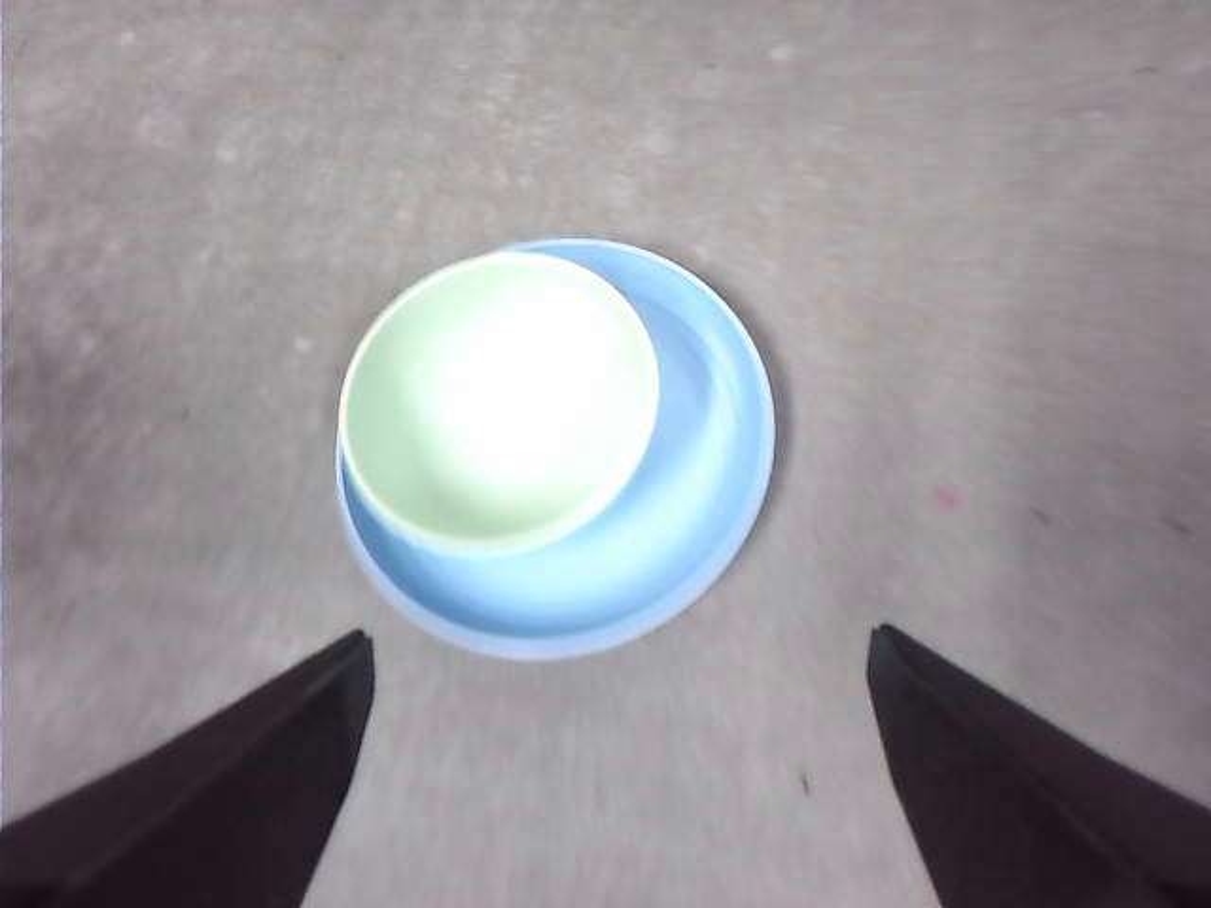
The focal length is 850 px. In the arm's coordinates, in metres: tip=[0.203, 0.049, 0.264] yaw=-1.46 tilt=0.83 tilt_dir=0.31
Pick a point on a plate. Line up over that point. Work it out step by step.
Plate: pixel (691, 492)
Where the gripper would land: (742, 786)
Gap right in the image ≈ -0.016 m
Gap up in the image ≈ 0.125 m
Image right, in the arm's axes = (cos(yaw), sin(yaw)) = (cos(-1.46), sin(-1.46)) = (0.111, -0.994)
Image up, in the arm's axes = (-sin(yaw), cos(yaw)) = (0.994, 0.111)
Move = gap right * image right + gap up * image up = -0.016 * (0.111, -0.994) + 0.125 * (0.994, 0.111) = (0.122, 0.030) m
Goal = tip + move = (0.203, 0.049) + (0.122, 0.030) = (0.325, 0.079) m
Length of the move = sqrt(0.122^2 + 0.030^2) = 0.126 m
Lined up before the move (within 0.02 m)? 0.126 >= 0.02, so no
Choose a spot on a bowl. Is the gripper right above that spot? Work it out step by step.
Bowl: pixel (498, 400)
Where the gripper would land: (742, 786)
Gap right in the image ≈ -0.111 m
Gap up in the image ≈ 0.178 m
Image right, in the arm's axes = (cos(yaw), sin(yaw)) = (cos(-1.46), sin(-1.46)) = (0.111, -0.994)
Image up, in the arm's axes = (-sin(yaw), cos(yaw)) = (0.994, 0.111)
Move = gap right * image right + gap up * image up = -0.111 * (0.111, -0.994) + 0.178 * (0.994, 0.111) = (0.165, 0.130) m
Goal = tip + move = (0.203, 0.049) + (0.165, 0.130) = (0.368, 0.179) m
Length of the move = sqrt(0.165^2 + 0.130^2) = 0.210 m
Lined up (within 0.02 m)? 0.210 >= 0.02, so no
